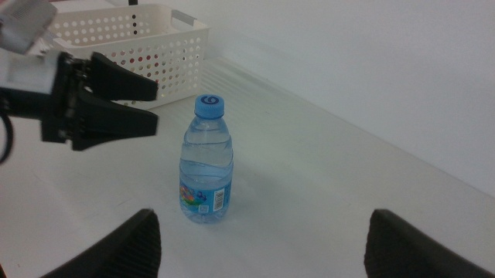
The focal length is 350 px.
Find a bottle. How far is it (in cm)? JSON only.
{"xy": [206, 162], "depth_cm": 38.3}
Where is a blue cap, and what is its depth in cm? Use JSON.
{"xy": [210, 104], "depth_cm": 36.0}
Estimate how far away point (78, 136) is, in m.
0.305
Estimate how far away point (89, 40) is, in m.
0.690
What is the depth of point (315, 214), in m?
0.485
